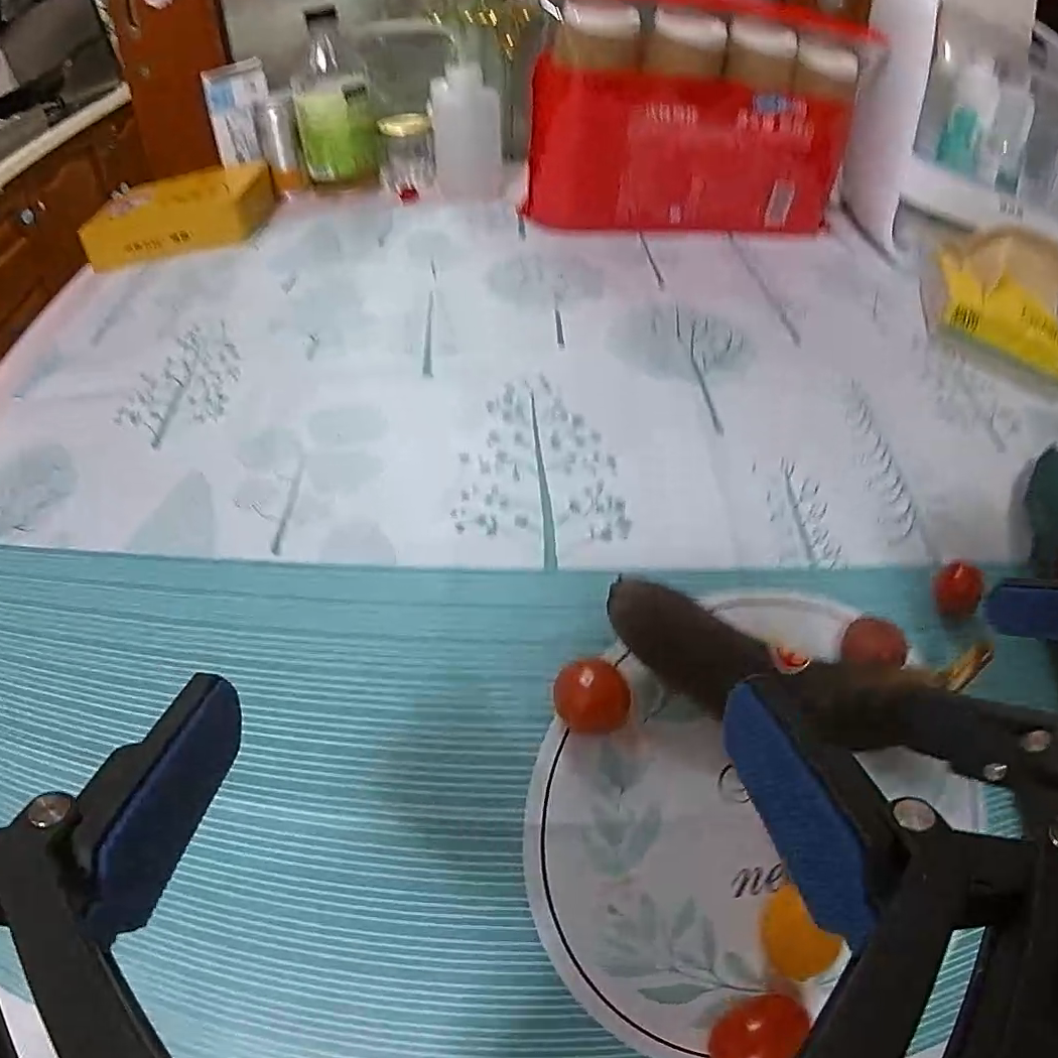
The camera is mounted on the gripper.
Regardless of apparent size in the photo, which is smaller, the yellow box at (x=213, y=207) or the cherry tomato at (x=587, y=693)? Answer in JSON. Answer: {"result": "cherry tomato"}
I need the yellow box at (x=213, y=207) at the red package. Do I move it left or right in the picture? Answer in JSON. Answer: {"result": "right"}
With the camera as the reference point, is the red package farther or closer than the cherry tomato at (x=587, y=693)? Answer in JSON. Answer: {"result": "farther"}
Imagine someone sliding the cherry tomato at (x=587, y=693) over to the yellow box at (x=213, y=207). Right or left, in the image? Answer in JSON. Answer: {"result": "left"}
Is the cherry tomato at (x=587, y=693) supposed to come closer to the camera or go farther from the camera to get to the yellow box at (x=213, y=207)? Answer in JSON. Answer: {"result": "farther"}
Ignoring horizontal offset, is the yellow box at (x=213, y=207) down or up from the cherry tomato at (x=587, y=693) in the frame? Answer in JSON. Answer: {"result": "up"}
